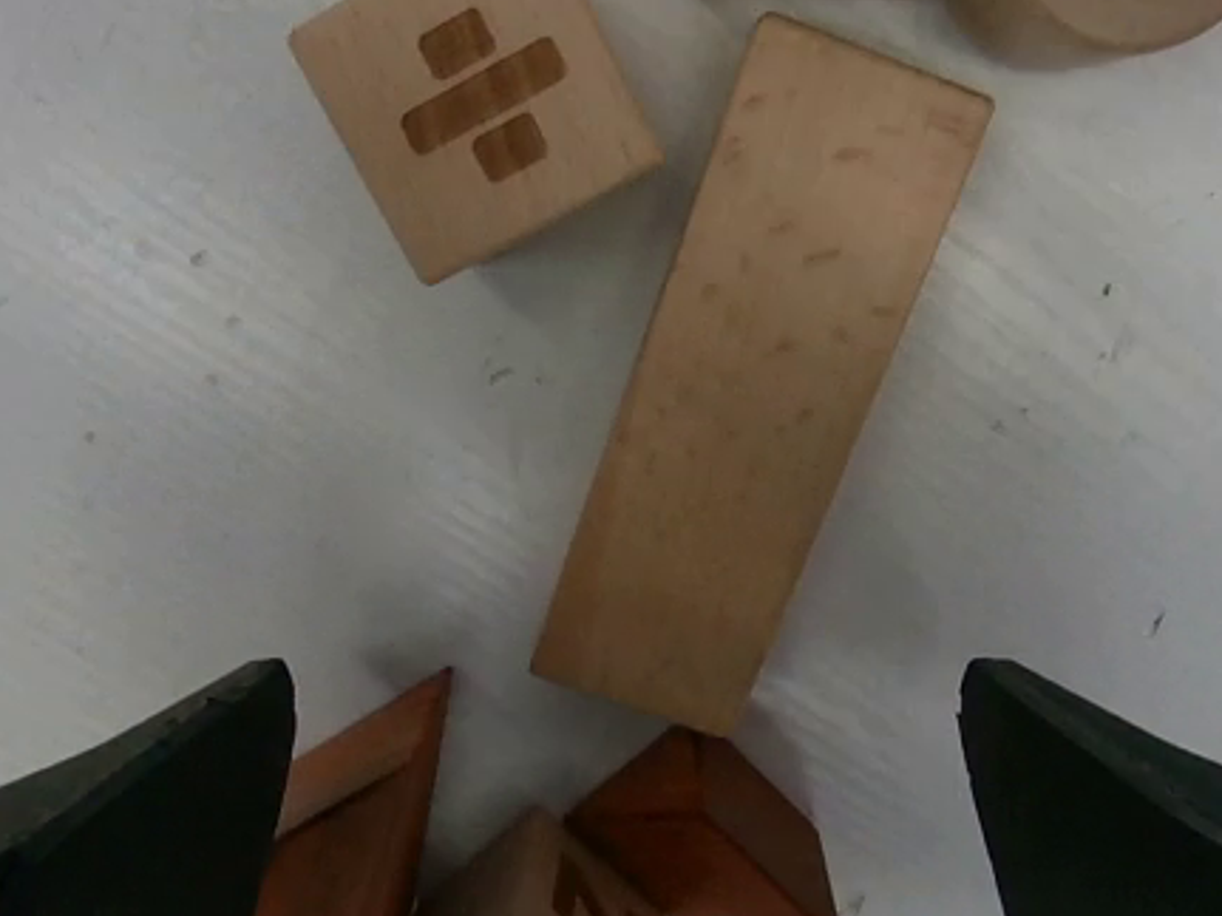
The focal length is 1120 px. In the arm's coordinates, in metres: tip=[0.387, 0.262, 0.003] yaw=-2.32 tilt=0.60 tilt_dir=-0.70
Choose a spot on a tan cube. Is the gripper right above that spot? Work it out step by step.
Tan cube: pixel (472, 92)
Where the gripper would land: (633, 662)
Offset right in the image ≈ -0.014 m
Offset up in the image ≈ 0.070 m
Image right, in the arm's axes = (cos(yaw), sin(yaw)) = (cos(-2.32), sin(-2.32)) = (-0.681, -0.732)
Image up, in the arm's axes = (-sin(yaw), cos(yaw)) = (0.732, -0.681)
Move = offset right × image right + offset up × image up = -0.014 × (-0.681, -0.732) + 0.070 × (0.732, -0.681) = (0.061, -0.037) m
New position = tip + move = (0.387, 0.262) + (0.061, -0.037) = (0.448, 0.225) m
Length of the move = √(0.061² + (-0.037)²) = 0.071 m
Lined up (within 0.02 m)? 0.071 ≥ 0.02, so no
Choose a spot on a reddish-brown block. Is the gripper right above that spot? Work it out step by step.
Reddish-brown block: pixel (687, 820)
Where the gripper would land: (633, 662)
Offset right in the image ≈ 0.008 m
Offset up in the image ≈ -0.019 m
Image right, in the arm's axes = (cos(yaw), sin(yaw)) = (cos(-2.32), sin(-2.32)) = (-0.681, -0.732)
Image up, in the arm's axes = (-sin(yaw), cos(yaw)) = (0.732, -0.681)
Move = offset right × image right + offset up × image up = 0.008 × (-0.681, -0.732) + (-0.019) × (0.732, -0.681) = (-0.019, 0.007) m
New position = tip + move = (0.387, 0.262) + (-0.019, 0.007) = (0.368, 0.269) m
Length of the move = √((-0.019)² + 0.007²) = 0.02025 m
Lined up (within 0.02 m)? 0.02025 ≥ 0.02, so no
